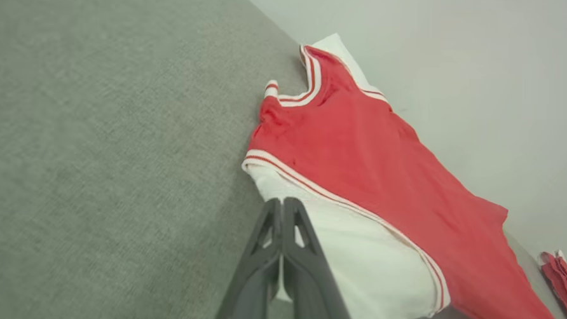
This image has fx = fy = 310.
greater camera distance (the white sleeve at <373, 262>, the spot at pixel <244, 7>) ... The spot at pixel <244, 7>.
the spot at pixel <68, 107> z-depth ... 16.2 cm.
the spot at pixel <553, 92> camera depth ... 58.2 cm.
